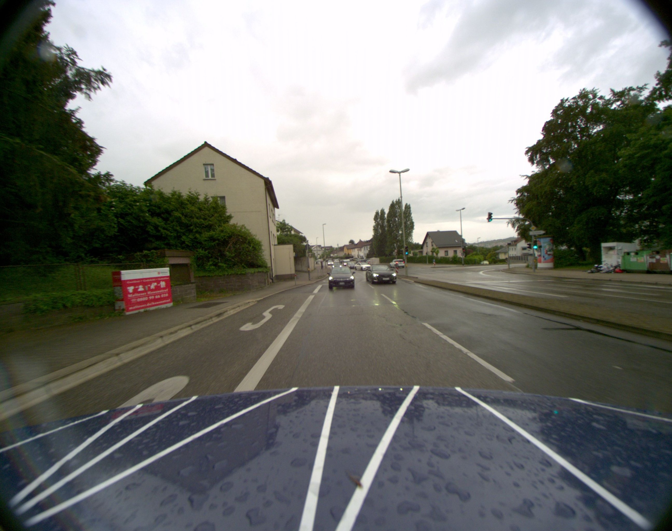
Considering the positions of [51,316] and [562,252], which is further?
[562,252]

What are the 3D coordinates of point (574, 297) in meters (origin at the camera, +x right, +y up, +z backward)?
(9.63, -1.18, -9.59)

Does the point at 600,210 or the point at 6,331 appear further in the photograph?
the point at 600,210

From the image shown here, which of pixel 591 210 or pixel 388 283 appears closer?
pixel 388 283

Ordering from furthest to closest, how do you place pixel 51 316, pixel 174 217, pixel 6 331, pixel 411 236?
pixel 411 236 → pixel 174 217 → pixel 51 316 → pixel 6 331

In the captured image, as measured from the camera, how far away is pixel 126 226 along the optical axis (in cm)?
1447

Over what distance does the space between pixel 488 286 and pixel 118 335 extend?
17.1 metres

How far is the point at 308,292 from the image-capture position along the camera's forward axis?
592 inches

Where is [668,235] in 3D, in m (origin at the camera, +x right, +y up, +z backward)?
(23.46, 2.30, -16.71)

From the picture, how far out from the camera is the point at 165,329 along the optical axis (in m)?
6.40

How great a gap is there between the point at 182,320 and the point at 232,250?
31.4 ft

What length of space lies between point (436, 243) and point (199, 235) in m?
62.1

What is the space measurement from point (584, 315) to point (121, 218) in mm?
21903

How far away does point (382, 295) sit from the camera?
1208 cm

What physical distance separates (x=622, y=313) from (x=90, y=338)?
1448cm

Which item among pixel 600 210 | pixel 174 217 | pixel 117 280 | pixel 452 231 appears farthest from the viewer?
pixel 452 231

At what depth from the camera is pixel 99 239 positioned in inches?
344

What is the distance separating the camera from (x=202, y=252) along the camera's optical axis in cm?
1509

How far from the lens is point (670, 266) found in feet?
46.5

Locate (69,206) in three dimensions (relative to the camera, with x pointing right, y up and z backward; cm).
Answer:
(-631, 145, -555)

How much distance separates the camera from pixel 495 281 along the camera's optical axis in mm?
16720

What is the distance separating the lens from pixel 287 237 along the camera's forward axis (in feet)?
121

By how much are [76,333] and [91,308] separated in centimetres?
164
